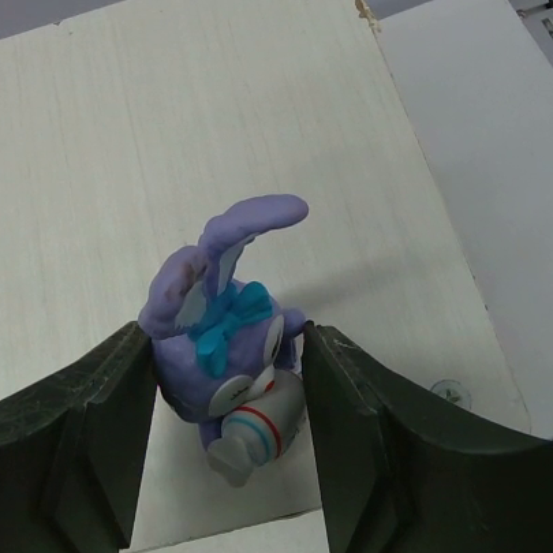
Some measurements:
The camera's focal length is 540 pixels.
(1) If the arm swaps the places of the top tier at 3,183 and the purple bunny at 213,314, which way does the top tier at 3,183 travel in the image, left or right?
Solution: Right
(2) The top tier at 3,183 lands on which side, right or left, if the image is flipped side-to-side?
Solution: Right
